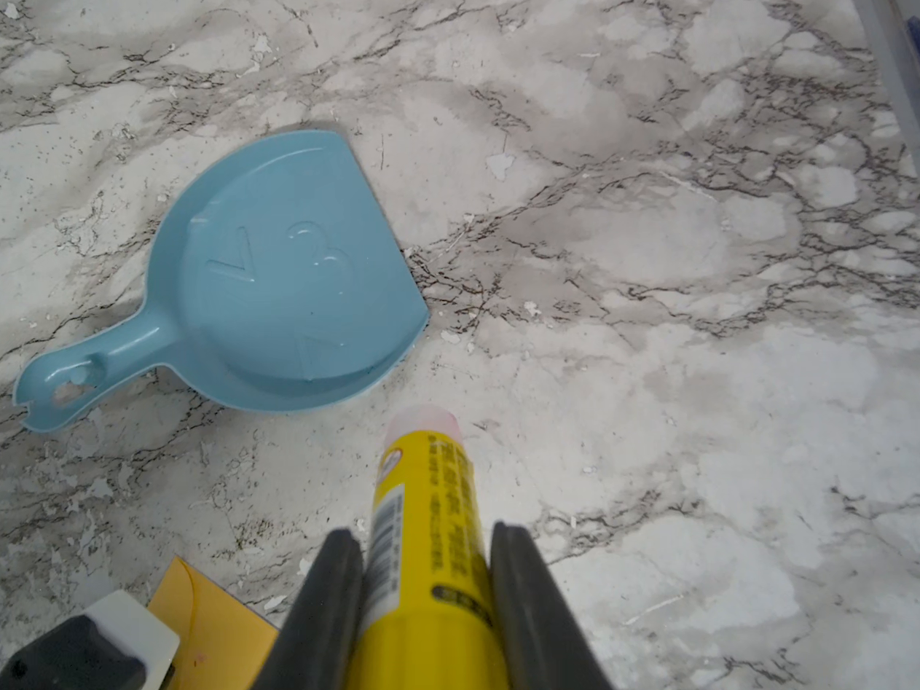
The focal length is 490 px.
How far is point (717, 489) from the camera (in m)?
0.242
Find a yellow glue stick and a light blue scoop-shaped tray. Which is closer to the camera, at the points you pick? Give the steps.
Yellow glue stick: at (427, 672), depth ≈ 5.8 cm
Light blue scoop-shaped tray: at (282, 314), depth ≈ 27.6 cm
Compare the depths: 5.8 < 27.6
Closer to the camera: yellow glue stick
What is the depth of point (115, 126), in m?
0.308
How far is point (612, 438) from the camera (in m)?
0.250
